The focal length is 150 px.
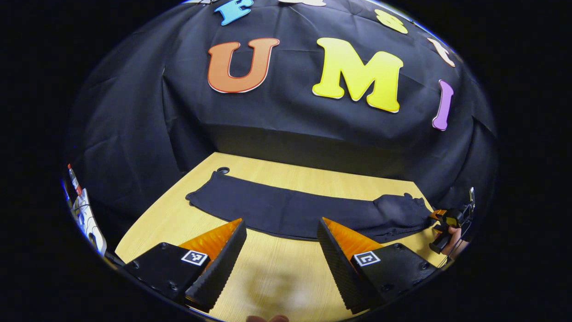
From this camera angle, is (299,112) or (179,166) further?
(179,166)

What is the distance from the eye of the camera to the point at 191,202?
0.365m

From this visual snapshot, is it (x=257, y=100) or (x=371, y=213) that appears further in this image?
(x=257, y=100)

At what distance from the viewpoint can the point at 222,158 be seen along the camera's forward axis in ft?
2.155

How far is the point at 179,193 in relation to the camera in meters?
0.413

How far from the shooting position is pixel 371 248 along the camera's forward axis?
0.077 metres

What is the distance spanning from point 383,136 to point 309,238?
0.487 metres

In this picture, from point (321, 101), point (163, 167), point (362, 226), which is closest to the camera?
point (362, 226)

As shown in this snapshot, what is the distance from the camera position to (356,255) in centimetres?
6.7

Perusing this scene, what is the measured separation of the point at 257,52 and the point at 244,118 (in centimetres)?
31.0

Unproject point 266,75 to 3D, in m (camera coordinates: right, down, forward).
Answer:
(-0.070, -0.353, 0.448)

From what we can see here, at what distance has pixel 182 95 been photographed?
0.503m

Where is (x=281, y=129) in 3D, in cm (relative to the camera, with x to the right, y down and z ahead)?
(-1.7, -13.4, 54.4)

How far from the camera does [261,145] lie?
611mm

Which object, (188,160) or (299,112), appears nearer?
(299,112)

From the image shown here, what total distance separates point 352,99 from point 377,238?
1.670 ft

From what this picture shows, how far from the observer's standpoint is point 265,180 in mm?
534

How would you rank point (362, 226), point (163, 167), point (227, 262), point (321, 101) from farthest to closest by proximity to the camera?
1. point (163, 167)
2. point (321, 101)
3. point (362, 226)
4. point (227, 262)

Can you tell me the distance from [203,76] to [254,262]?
76.5 centimetres

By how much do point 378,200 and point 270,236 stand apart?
1.268ft

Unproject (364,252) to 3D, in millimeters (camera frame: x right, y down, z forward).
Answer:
(56, 73, 74)

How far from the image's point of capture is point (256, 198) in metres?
0.429

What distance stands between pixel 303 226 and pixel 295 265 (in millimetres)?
125
